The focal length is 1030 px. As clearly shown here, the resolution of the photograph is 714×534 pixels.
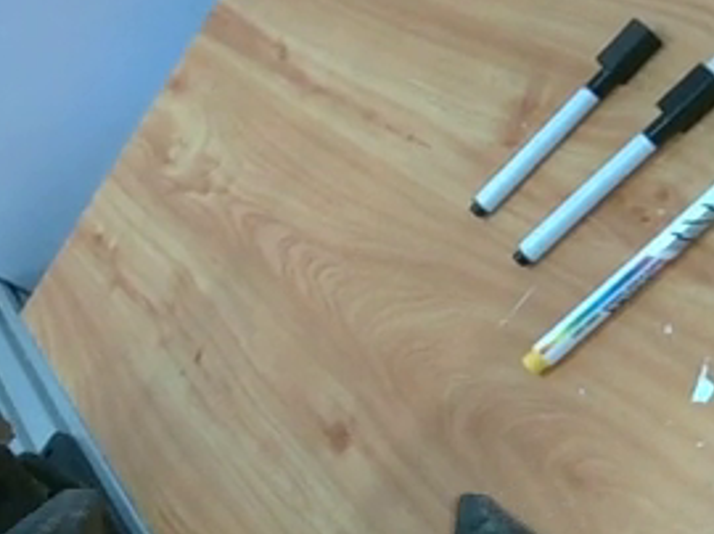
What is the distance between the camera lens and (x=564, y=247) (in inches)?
17.26

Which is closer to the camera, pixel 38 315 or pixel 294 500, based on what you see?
pixel 294 500

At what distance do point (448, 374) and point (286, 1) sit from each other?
31.6 cm

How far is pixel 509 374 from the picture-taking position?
16.89 inches

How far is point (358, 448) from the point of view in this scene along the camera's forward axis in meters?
0.467

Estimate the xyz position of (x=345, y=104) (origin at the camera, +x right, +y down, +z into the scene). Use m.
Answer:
(-0.008, -0.089, 0.584)

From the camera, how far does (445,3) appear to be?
1.839 feet

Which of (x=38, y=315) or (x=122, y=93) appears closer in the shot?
(x=38, y=315)

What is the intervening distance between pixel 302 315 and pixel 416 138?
0.106 m

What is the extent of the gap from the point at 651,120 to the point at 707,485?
157mm

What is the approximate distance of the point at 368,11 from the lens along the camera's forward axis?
0.604 m

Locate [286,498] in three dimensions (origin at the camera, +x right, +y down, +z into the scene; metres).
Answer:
(-0.034, 0.111, 0.483)

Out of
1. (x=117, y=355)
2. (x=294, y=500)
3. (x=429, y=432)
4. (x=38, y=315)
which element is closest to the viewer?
(x=429, y=432)

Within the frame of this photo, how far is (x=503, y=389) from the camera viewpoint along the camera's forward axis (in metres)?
0.428

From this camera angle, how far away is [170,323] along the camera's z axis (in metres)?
0.609

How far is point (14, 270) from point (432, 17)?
40.6cm

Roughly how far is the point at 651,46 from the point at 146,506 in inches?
13.49

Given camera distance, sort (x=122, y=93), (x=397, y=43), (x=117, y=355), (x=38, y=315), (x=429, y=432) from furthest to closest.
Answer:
(x=122, y=93) > (x=38, y=315) > (x=117, y=355) > (x=397, y=43) > (x=429, y=432)

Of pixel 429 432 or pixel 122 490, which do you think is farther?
pixel 122 490

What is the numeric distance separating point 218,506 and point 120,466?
0.097 m

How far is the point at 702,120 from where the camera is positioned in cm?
42.1

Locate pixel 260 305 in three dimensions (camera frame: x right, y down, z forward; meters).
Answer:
(-0.053, 0.022, 0.559)

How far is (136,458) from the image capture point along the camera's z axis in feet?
1.895
